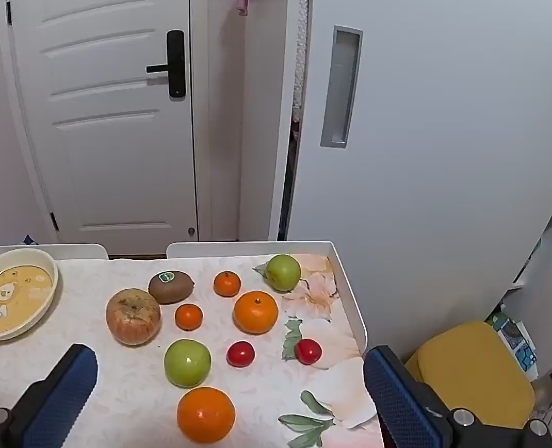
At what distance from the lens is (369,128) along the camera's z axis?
0.497 meters

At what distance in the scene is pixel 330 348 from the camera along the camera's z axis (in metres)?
0.390

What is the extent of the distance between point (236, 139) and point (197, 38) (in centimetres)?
45.2

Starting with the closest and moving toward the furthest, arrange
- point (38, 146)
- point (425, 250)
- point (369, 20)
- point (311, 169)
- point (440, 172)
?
point (369, 20)
point (311, 169)
point (440, 172)
point (425, 250)
point (38, 146)

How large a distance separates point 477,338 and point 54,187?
1816mm

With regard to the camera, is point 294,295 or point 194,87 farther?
point 194,87

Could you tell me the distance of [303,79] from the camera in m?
0.442

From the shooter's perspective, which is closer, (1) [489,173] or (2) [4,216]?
(1) [489,173]

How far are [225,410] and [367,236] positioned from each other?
465 millimetres

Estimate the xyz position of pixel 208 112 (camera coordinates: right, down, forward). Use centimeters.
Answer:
(-25.3, -45.0, 118.5)

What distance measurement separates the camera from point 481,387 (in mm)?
665

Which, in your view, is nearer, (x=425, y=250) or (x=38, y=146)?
(x=425, y=250)

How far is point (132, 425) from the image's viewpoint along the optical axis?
0.882 feet

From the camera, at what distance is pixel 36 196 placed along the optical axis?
1.208 metres

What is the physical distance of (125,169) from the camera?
126.1 cm

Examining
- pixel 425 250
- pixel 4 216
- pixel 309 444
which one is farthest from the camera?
pixel 4 216

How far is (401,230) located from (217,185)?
0.931 m

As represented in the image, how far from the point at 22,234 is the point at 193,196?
0.833m

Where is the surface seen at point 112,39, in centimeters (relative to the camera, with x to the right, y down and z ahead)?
(-57.8, -72.5, 93.6)

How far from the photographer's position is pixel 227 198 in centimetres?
143.9

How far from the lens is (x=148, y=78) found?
106.2 centimetres

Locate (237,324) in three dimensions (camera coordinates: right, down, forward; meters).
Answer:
(-0.050, 0.135, 0.409)

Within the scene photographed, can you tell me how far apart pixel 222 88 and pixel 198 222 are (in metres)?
0.651
